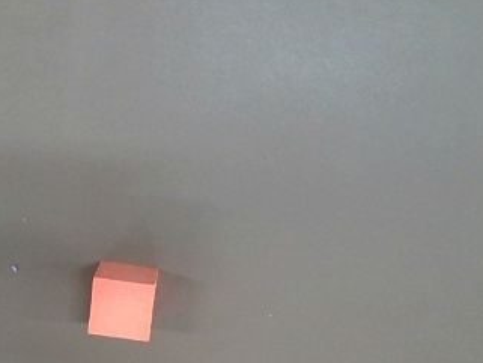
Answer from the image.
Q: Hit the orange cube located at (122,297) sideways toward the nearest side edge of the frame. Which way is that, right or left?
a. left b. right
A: a
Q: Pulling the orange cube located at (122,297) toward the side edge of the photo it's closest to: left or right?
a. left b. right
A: a
